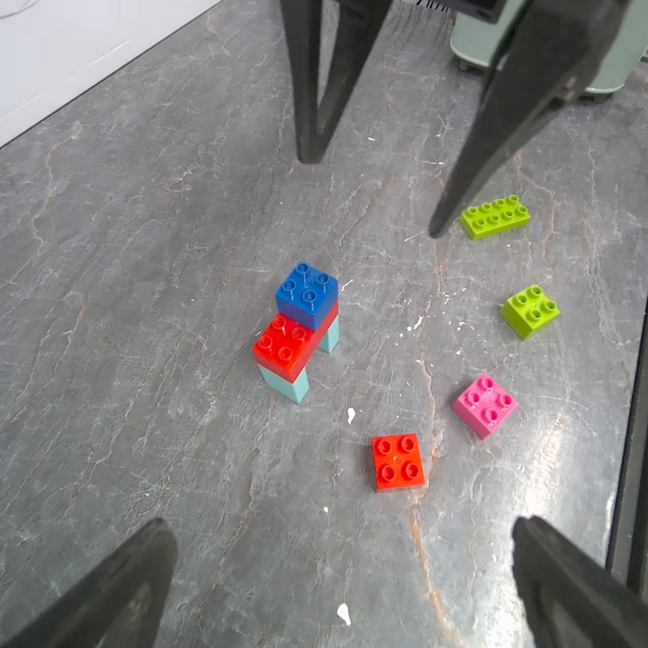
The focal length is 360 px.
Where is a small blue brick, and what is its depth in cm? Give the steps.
Position in the image: (308, 293)
Edges: (293, 319), (320, 272)
Span in the image = √((320 - 293)² + (319 - 272)²) = 54 px
True span ≈ 3.5 cm
Distance from the camera = focal length · true span / span in the image = 360 · 3.5 / 54 = 23.3 cm
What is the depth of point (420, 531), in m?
0.243
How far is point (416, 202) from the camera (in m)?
0.391
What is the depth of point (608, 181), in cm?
40.4
